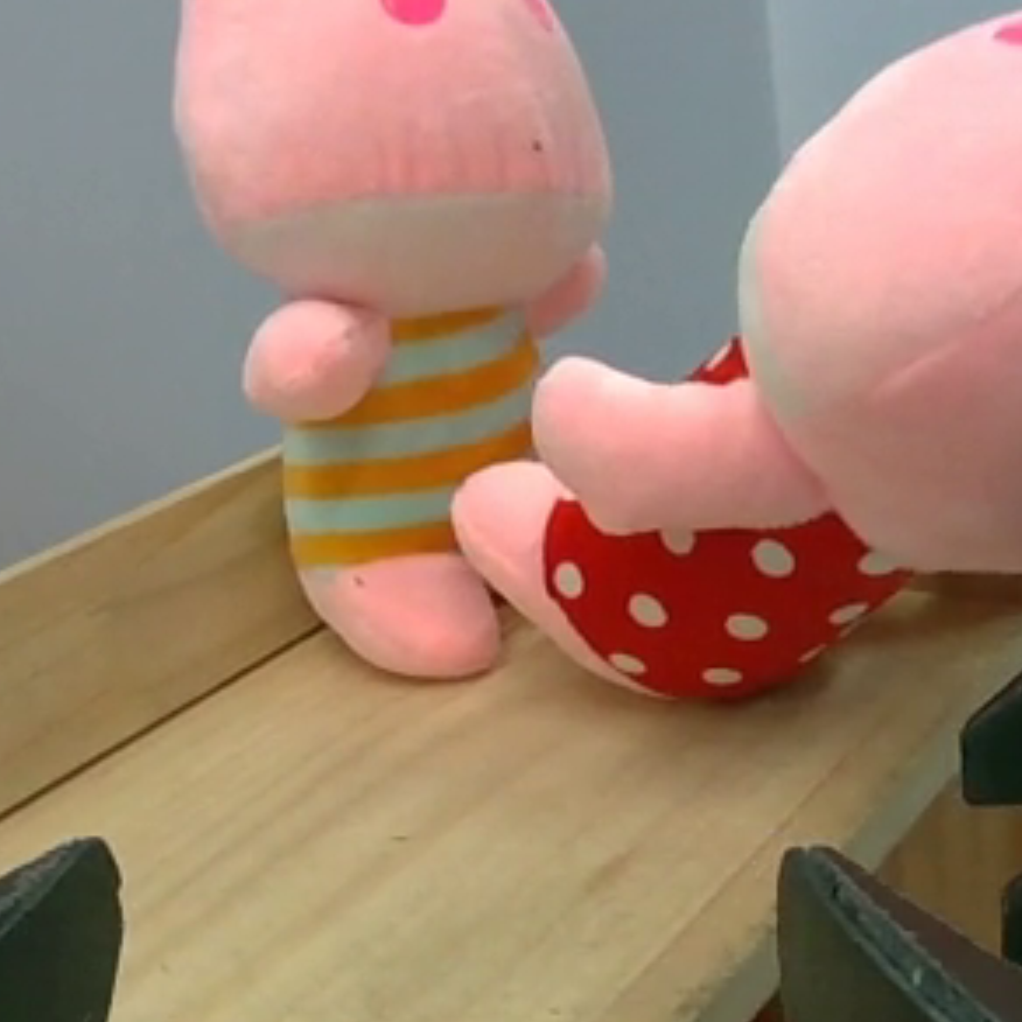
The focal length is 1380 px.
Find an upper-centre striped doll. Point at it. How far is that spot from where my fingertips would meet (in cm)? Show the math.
Where the fingertips would meet: at (450, 870), depth ≈ 14.9 cm
Upper-centre striped doll: at (390, 134), depth ≈ 29.7 cm
Forward = object depth − fingertip depth = 29.7 − 14.9 = 14.8 cm
Right of the fingertips ≈ -1.8 cm
Down from the fingertips ≈ -14.2 cm
Straight-line distance = √(forward² + right² + down²) = √(14.8² + (-1.8)² + (-14.2)²) = 20.6 cm
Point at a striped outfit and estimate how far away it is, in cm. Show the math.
Location: (376, 477)
Edges: (398, 324), (426, 549)
Size in the image = √((426 − 398)² + (549 − 324)²) = 227 px
Actual size ≈ 5.6 cm
Distance from the camera = focal length × actual size ÷ size in the image = 1380 × 5.6 ÷ 227 = 34.0 cm
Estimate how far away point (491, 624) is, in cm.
36.1
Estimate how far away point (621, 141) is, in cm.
68.8
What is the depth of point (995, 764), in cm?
22.9
